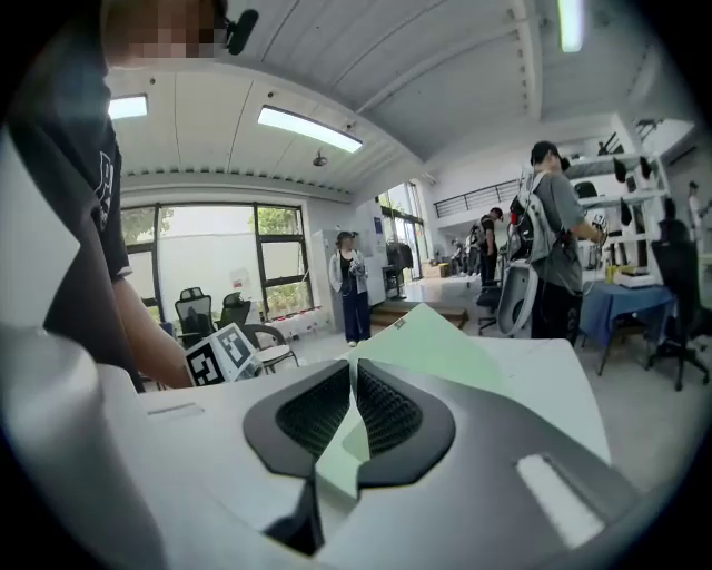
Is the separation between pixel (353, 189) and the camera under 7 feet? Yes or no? No
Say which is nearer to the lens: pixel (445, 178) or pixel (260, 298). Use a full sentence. Comparing how far pixel (445, 178) and pixel (260, 298) are from the camera, the nearer is pixel (260, 298).
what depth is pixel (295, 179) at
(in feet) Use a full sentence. The camera sees pixel (295, 179) at a depth of 9.2 feet.
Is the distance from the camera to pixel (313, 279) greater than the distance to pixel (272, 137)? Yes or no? Yes
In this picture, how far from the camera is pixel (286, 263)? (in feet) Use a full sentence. From where the picture was taken, pixel (286, 263) is about 10.2 feet away.
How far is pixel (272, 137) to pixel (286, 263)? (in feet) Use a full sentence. The vector from pixel (272, 137) to pixel (286, 263) has a length of 7.0 feet.
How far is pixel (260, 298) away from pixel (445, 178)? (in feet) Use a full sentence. The distance from pixel (260, 298) to pixel (445, 178) is 26.5 feet.
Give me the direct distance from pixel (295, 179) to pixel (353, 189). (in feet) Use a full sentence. The 3D distance between pixel (295, 179) and pixel (353, 189) comes to 4.5 feet.
